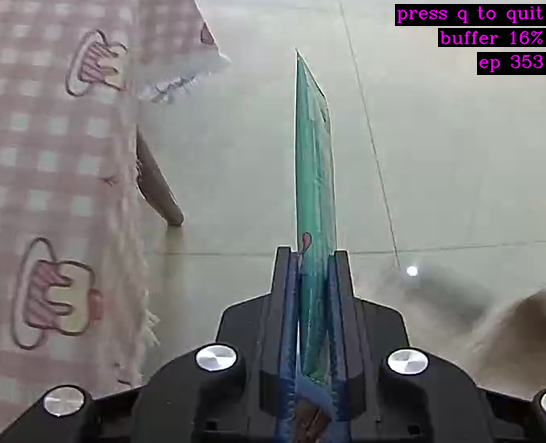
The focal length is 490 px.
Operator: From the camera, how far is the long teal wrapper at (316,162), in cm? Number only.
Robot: 13.9
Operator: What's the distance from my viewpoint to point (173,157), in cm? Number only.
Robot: 107.8
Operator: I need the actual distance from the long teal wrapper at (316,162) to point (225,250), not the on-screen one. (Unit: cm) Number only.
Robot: 87.3
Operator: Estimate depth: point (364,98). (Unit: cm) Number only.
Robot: 125.9
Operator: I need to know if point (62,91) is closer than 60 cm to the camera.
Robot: yes
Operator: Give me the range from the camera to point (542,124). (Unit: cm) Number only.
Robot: 136.0
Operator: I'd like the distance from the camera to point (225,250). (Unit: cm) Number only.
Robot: 100.2
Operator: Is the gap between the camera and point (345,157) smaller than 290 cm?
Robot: yes
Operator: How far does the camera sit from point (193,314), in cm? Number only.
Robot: 93.1
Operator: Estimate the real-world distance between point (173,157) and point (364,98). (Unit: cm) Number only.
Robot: 53.0
